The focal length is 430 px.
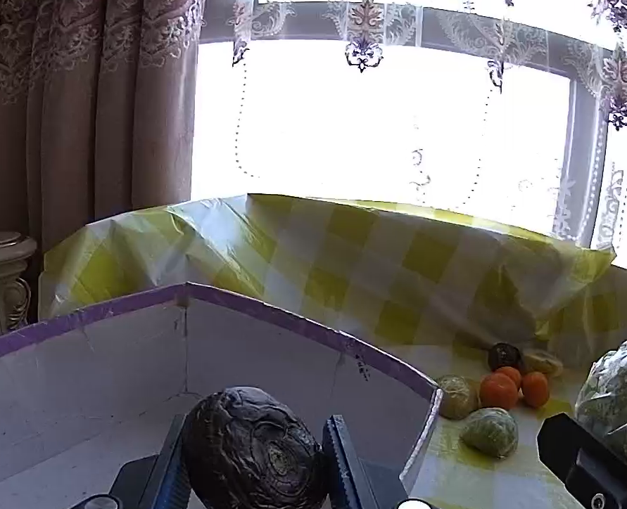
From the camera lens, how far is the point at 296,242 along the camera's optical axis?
1.977 ft

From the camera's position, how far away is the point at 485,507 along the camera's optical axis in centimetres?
29.3

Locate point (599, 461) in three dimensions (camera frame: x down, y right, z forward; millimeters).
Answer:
(55, 86, 96)

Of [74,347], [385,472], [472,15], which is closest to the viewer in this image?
[385,472]

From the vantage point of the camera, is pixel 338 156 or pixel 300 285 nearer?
pixel 300 285

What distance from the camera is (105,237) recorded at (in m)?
0.349

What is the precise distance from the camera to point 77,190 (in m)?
0.524

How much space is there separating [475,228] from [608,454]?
494 millimetres

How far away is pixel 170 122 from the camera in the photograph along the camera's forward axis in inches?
20.39

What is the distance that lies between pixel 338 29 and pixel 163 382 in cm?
58.9

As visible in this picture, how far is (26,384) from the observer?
261mm

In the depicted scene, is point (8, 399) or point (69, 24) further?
point (69, 24)

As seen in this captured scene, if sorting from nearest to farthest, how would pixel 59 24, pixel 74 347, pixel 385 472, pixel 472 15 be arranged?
1. pixel 385 472
2. pixel 74 347
3. pixel 59 24
4. pixel 472 15

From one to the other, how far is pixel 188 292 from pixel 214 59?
0.479 metres

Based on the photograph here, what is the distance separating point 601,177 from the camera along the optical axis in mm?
591

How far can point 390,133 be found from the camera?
63.6cm

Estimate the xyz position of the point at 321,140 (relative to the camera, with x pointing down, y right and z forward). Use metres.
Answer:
(-0.178, 0.016, 0.666)

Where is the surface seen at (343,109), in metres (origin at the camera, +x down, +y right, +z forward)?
(-0.226, 0.050, 0.649)

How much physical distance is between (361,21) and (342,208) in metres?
0.308

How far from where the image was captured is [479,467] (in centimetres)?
34.2

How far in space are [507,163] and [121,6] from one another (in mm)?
616

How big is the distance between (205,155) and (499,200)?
0.489m

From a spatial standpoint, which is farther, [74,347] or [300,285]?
[300,285]
